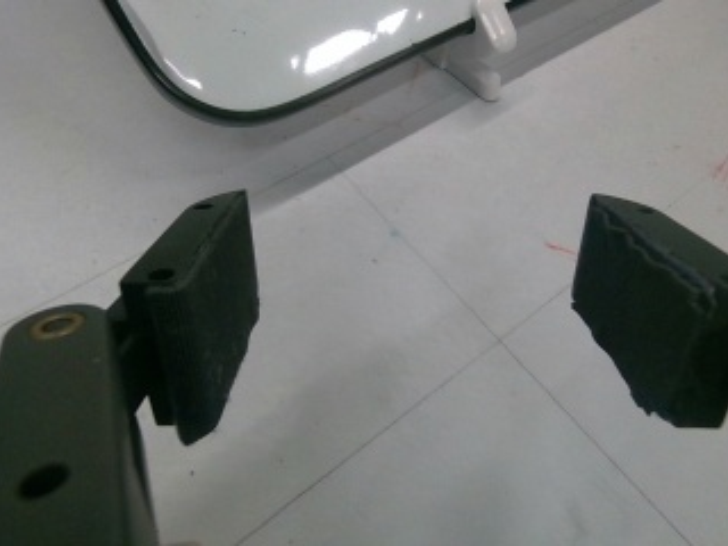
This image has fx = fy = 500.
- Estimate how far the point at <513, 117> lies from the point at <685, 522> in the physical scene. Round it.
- Approximately 15 centimeters
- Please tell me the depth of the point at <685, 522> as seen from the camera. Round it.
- Approximately 12 centimeters
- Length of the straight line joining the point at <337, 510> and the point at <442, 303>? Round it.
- Approximately 7 centimeters
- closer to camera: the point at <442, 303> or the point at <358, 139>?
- The point at <442, 303>
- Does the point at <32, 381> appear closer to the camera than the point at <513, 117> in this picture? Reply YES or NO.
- YES
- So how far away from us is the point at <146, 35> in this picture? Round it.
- Approximately 14 centimeters
